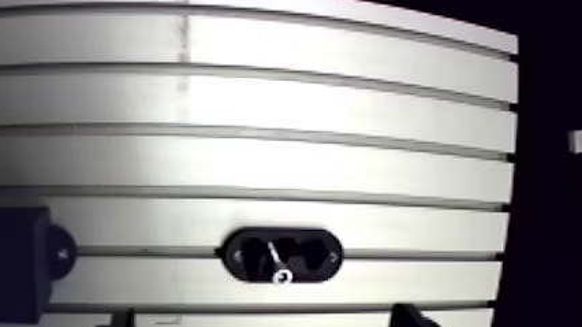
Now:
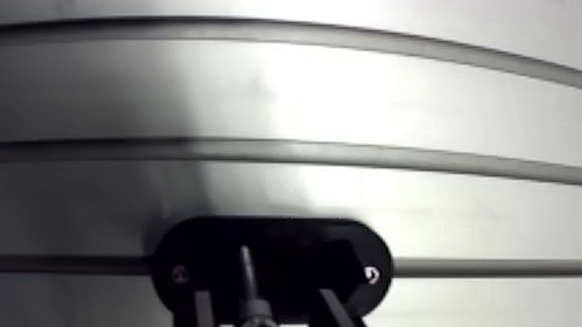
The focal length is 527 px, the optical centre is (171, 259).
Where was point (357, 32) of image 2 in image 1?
[327, 132]
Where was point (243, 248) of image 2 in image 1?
[270, 242]
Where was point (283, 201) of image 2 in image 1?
[287, 220]
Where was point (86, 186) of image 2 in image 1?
[189, 211]
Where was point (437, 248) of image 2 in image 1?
[370, 244]
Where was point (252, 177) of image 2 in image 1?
[271, 207]
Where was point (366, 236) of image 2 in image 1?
[329, 237]
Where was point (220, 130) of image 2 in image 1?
[256, 184]
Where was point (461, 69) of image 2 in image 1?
[382, 149]
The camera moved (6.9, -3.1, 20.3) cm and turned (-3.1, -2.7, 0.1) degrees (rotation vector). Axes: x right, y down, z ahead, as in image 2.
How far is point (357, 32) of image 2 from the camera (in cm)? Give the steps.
Match in image 1: (327, 132)
Lens distortion: too large to triangulate
Estimated depth ~ 19.9 cm
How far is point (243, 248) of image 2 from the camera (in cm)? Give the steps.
Match in image 1: (270, 242)
Lens distortion: small
Without the rotation = (270, 242) rotated by (3.1, 2.7, -0.1) degrees = (296, 213)
Parallax in x = 296 - 243 = 53 px
Pixels from centre = 296 - 171 = 125 px
Depth = (focal length * move right - pixels from centre * move ahead) / parallax = (527 * 6.9 - 125 * 20.3) / 53 = (3636.3 - 2537.5) / 53 = 1098.8 / 53 = 20.7 cm
